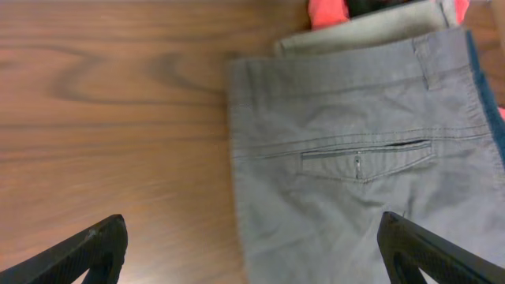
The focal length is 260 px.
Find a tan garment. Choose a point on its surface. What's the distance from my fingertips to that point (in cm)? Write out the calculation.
Where the fingertips would meet: pixel (249, 234), depth ≈ 9.5 cm
Tan garment: pixel (371, 35), depth ≈ 25.1 cm
Forward = object depth - fingertip depth = 25.1 - 9.5 = 15.6 cm
Right of the fingertips ≈ 12.0 cm
Down from the fingertips ≈ -13.8 cm
Straight-line distance = √(forward² + right² + down²) = √(15.6² + 12.0² + (-13.8)²) = 24.0 cm
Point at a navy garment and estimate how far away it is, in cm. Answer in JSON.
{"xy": [492, 102], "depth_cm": 23.3}
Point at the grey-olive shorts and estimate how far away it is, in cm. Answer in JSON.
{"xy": [356, 196], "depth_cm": 25.0}
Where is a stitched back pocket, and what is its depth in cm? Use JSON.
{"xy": [364, 160], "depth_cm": 24.6}
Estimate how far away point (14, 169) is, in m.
0.217
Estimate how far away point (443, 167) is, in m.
0.240
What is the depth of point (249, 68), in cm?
25.3
